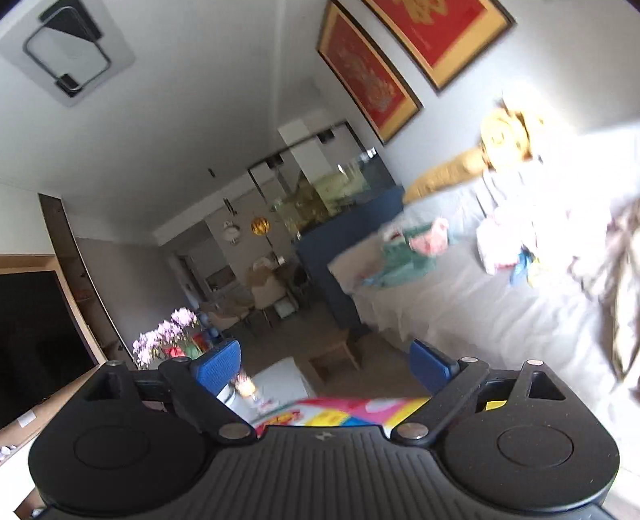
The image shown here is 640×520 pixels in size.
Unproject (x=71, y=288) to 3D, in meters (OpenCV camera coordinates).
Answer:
(-2.309, 0.238, 2.073)

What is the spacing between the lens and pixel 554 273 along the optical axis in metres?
0.641

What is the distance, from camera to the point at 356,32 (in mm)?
1622

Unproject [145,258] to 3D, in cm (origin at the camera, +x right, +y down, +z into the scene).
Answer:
(-297.8, -4.5, 451.0)

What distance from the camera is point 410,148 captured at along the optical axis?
1.965 meters

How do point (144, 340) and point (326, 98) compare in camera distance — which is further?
point (326, 98)

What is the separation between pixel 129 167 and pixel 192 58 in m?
1.633

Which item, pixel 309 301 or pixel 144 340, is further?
pixel 309 301

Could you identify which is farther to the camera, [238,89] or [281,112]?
[281,112]

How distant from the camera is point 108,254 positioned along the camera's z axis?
10.791 feet

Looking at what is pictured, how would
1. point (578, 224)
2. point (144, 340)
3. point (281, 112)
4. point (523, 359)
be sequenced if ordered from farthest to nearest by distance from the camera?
point (281, 112)
point (144, 340)
point (578, 224)
point (523, 359)

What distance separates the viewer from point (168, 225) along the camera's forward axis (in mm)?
5524

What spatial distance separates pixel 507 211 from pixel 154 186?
13.382 ft

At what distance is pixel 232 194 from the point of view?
561.1 centimetres

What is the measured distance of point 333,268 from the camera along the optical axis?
6.713ft

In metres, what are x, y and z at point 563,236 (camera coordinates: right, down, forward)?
(0.703, -0.075, 0.658)

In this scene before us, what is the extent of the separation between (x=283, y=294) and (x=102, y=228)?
9.341ft

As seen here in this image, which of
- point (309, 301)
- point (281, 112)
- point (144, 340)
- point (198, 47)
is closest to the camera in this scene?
point (144, 340)

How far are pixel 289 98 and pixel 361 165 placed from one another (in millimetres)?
1418

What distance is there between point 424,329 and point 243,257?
525.9 centimetres

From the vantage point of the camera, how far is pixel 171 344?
1205 millimetres

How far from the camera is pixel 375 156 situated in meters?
2.386

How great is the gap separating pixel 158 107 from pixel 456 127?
230.3 cm
